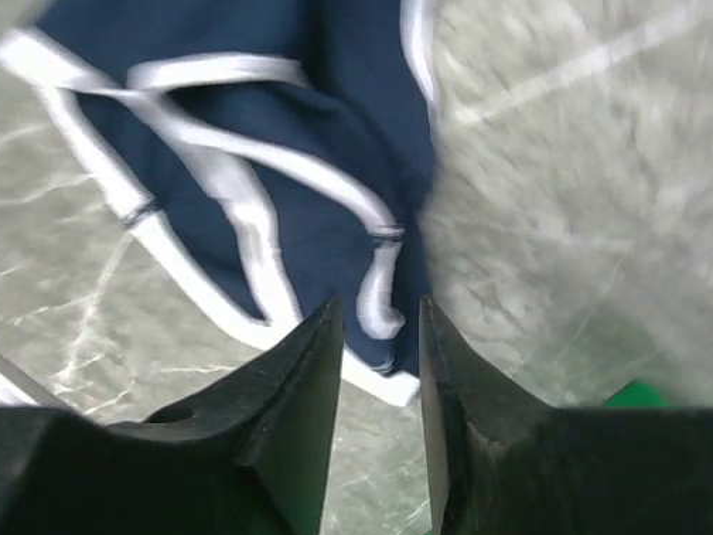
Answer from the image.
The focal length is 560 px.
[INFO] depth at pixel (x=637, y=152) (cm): 23
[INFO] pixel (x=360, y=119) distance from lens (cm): 21
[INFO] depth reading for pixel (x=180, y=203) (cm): 26
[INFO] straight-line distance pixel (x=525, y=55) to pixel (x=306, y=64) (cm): 9
